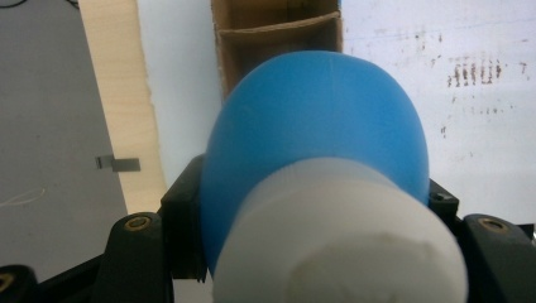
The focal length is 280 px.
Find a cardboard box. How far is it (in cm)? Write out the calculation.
Position in the image: (264, 28)
Opposite edges: (216, 49), (341, 36)
Apparent span = √((341 − 216)² + (49 − 36)²) = 126 px
Physical span ≈ 9.9 cm
Depth = focal length × physical span / apparent span = 280 × 9.9 / 126 = 22.0 cm
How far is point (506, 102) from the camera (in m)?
0.38
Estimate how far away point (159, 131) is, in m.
0.41
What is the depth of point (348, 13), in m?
0.36
